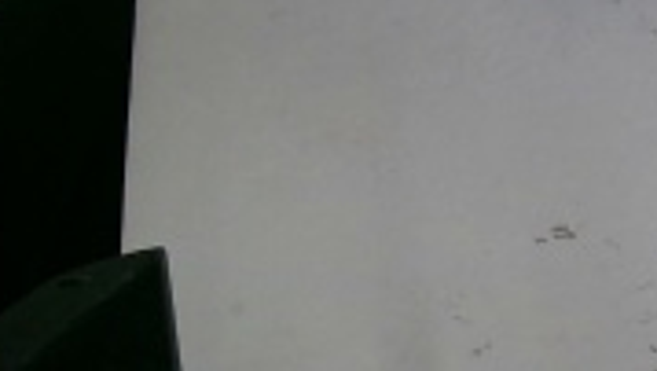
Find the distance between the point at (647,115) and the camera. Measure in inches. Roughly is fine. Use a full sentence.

Along the camera's viewing axis, the point at (647,115) is 13 inches out.

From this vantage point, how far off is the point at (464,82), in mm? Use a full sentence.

In camera coordinates, the point at (464,82) has a depth of 345 millimeters.

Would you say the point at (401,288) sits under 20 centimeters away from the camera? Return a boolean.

false

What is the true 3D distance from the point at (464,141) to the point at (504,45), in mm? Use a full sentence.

The real-world distance between the point at (464,141) and the point at (504,45) is approximately 59 millimeters.

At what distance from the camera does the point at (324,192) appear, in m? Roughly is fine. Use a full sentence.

The point at (324,192) lies at roughly 0.32 meters from the camera.

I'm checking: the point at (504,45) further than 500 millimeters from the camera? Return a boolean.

false

